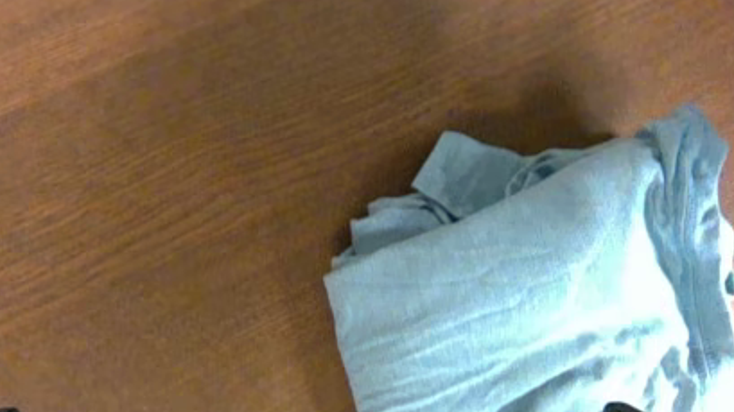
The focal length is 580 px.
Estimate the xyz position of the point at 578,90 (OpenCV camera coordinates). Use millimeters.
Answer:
(126, -69, 366)

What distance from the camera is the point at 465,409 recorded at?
279 mm

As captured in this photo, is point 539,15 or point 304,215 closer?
point 304,215

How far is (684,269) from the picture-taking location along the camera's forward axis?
309 mm

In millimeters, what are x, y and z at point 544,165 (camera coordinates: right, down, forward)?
(94, -21, 323)

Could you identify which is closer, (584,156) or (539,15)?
(584,156)

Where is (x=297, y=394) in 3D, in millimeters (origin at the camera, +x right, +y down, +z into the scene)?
(-38, 101, 304)

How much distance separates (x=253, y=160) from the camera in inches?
12.39

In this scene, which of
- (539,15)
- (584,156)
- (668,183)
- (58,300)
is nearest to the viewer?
(58,300)

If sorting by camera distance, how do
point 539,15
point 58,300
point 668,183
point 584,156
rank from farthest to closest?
point 539,15
point 584,156
point 668,183
point 58,300

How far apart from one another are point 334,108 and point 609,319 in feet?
0.589

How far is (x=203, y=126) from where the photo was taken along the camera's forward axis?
311 millimetres

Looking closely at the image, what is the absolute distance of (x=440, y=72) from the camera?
1.137 ft

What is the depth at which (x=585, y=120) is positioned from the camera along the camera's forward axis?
1.195 ft

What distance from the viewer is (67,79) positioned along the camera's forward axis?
0.297 m

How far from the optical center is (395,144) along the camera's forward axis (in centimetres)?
33.5

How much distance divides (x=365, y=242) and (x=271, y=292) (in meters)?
0.059

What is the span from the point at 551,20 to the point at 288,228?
20.5 centimetres

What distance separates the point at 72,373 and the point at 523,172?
0.842 ft

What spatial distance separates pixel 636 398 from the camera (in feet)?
1.022

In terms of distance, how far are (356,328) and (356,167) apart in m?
0.093

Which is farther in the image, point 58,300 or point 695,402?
point 695,402

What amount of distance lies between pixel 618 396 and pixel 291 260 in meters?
0.183
